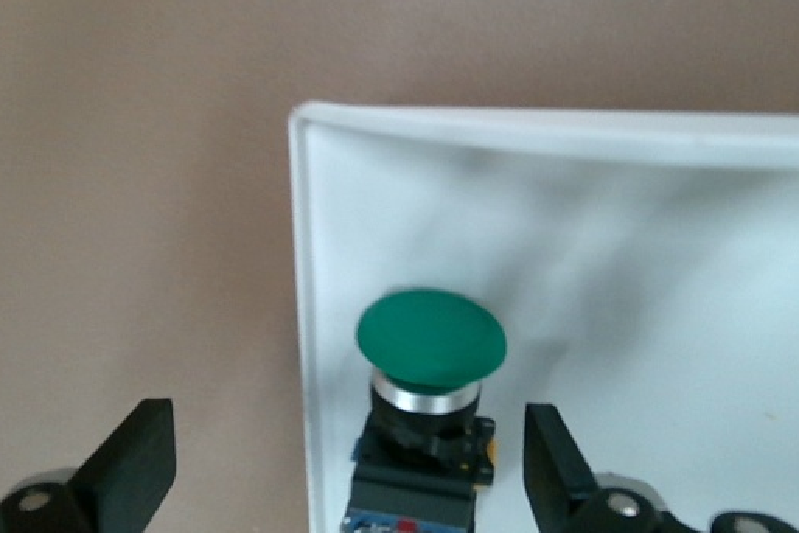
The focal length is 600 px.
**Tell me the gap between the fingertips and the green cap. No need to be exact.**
30 millimetres

